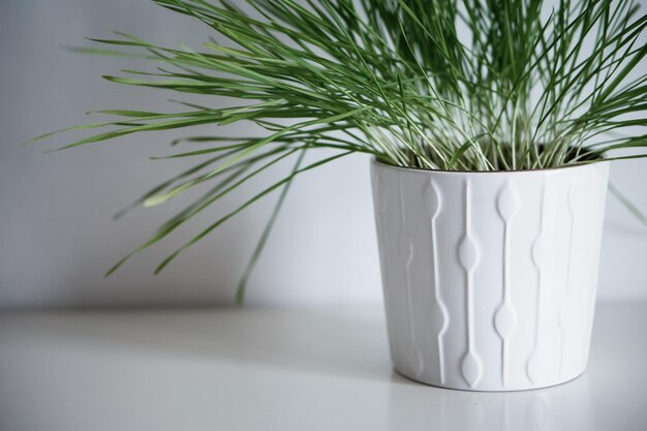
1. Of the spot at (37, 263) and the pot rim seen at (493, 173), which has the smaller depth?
The pot rim seen at (493, 173)
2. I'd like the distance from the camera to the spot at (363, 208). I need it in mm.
Around 926 mm
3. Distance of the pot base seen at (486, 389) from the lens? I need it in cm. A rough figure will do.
Around 73 cm
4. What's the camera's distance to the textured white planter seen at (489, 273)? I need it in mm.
Around 706 mm
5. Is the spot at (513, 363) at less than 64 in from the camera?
Yes
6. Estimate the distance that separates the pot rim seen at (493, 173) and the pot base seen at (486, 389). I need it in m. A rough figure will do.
Around 0.13 m
